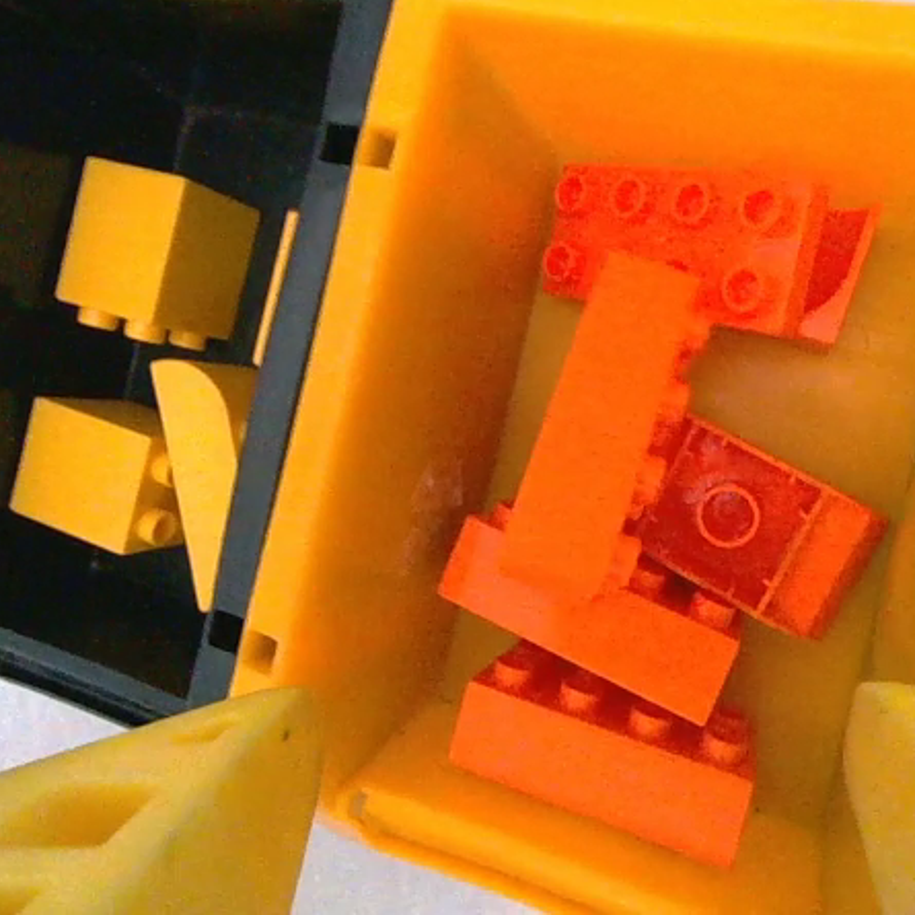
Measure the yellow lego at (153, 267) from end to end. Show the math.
Actual size: about 4.2 cm
Edges: (136, 338), (176, 176)
Size in pixels = sqrt((176 - 136)^2 + (338 - 176)^2) = 167 px
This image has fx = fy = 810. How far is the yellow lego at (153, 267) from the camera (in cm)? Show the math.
Depth = focal length * actual size / size in pixels = 810 * 4.2 / 167 = 20.4 cm
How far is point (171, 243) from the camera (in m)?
0.203
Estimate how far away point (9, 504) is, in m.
0.216
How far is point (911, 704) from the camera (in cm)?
8.2
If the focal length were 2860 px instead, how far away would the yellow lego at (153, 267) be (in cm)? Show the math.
Depth = focal length * actual size / size in pixels = 2860 * 4.2 / 167 = 71.9 cm
